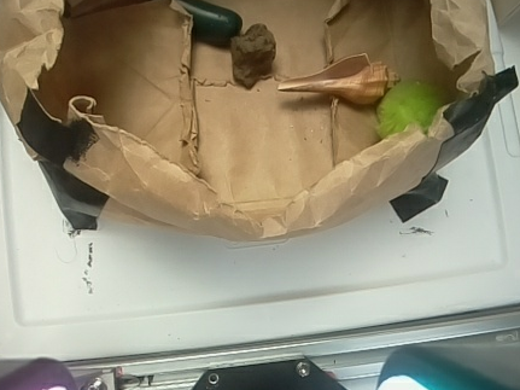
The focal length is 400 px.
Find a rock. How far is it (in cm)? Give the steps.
Position in the image: (253, 53)
Opposite edges: (253, 25), (253, 86)
Size in pixels = 86 - 25 = 61 px
Physical size ≈ 4.0 cm
Depth = focal length * physical size / size in pixels = 400 * 4.0 / 61 = 26.2 cm
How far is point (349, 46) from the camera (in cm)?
28.4
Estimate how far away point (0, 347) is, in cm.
28.8
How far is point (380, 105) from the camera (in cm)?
27.2
